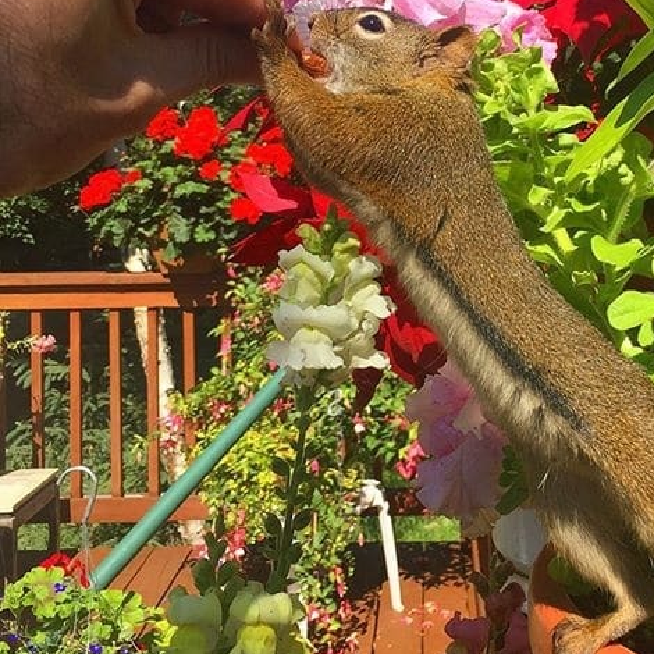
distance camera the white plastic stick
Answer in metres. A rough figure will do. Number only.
3.3
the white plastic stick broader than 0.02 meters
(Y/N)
Y
